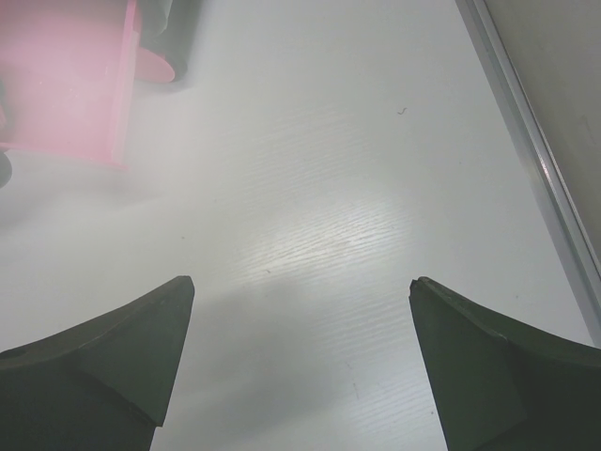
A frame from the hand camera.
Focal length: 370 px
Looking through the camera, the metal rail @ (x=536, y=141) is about 356 millimeters away.
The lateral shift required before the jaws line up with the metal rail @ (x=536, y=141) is 228 millimeters right.
